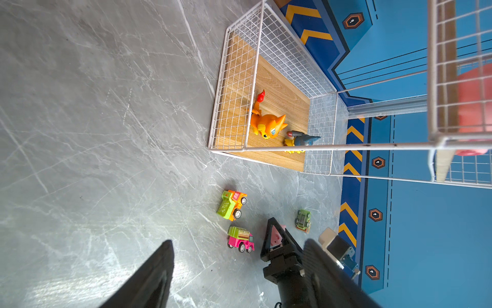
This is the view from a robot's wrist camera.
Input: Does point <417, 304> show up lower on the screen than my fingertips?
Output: yes
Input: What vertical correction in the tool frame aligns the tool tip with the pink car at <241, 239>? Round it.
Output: down 17 cm
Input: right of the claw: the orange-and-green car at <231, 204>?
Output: no
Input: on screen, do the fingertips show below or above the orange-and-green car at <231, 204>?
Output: below
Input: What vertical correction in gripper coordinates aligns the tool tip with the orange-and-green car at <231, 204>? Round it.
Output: down 11 cm
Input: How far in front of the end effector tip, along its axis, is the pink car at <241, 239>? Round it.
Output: roughly 14 cm
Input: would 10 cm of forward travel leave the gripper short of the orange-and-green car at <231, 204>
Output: yes
